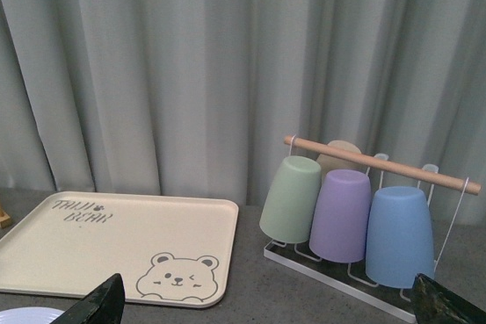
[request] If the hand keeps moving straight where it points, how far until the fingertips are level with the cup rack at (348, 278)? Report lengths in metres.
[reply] 0.296 m
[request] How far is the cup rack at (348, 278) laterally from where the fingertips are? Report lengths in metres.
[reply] 0.153 m right
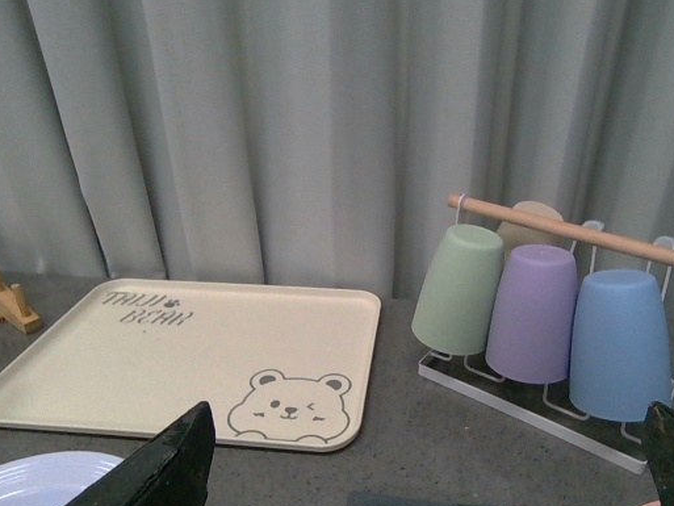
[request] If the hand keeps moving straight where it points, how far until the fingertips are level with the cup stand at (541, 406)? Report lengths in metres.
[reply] 0.301 m
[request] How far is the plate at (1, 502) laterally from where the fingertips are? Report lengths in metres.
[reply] 0.292 m left
